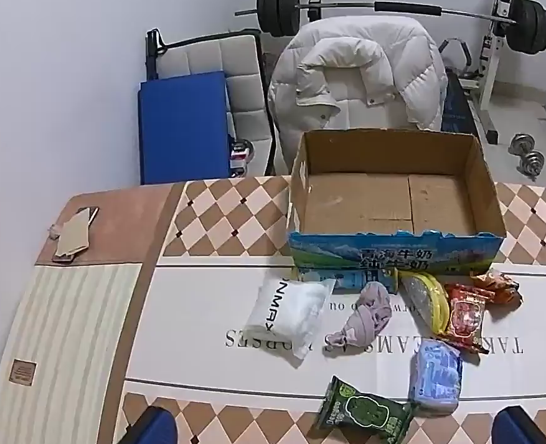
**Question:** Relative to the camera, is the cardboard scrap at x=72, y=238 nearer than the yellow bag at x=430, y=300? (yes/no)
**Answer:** No

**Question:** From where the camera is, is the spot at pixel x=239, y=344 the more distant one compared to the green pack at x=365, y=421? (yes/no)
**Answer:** Yes

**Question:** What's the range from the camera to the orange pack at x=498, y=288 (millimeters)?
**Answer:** It's roughly 499 mm from the lens.

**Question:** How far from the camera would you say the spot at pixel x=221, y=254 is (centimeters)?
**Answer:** It's 67.4 cm away.

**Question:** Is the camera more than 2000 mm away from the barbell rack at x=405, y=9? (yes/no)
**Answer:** No

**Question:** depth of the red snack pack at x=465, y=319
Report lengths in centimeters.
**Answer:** The depth is 48.3 cm.

